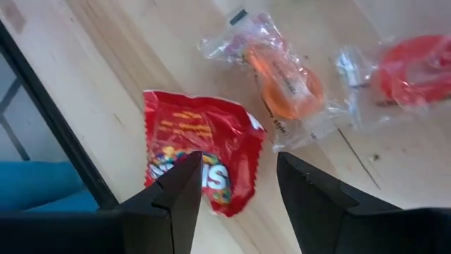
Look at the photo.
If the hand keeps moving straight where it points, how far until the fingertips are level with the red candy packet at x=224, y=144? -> roughly 0.6 cm
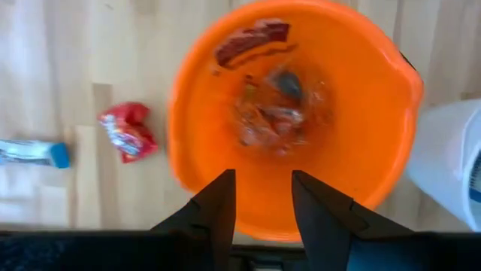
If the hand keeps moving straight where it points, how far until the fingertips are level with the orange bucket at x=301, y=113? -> roughly 15.4 cm
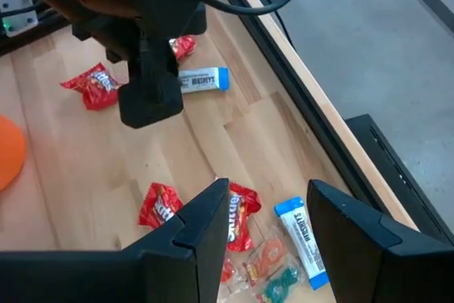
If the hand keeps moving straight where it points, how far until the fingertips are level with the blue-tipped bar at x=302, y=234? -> roughly 15.3 cm
